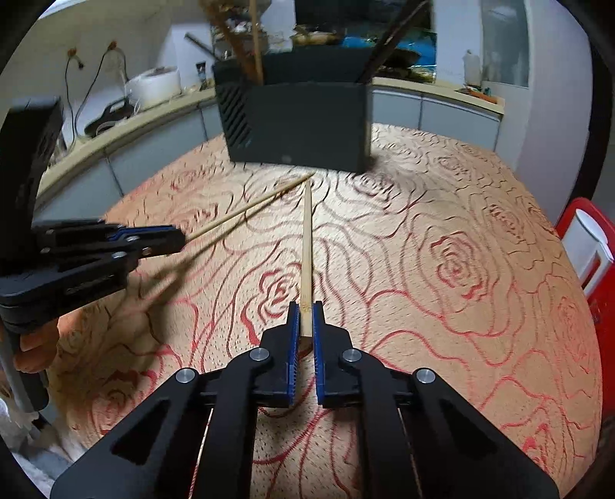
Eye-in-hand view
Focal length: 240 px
Input: What distance is the spot at (244, 303) from the camera at in cm? Roughly is fine. Write numbers in words.
Output: Fifteen centimetres.
Input: Report the point-to-point distance between the spot at (244, 303) and the spot at (447, 159). Measure in cm. Roughly is fine. Write numbers in words.
Output: Thirty-eight centimetres.
Input: Which one is closer up, the spot at (138, 246) or the spot at (323, 115)?
Output: The spot at (138, 246).
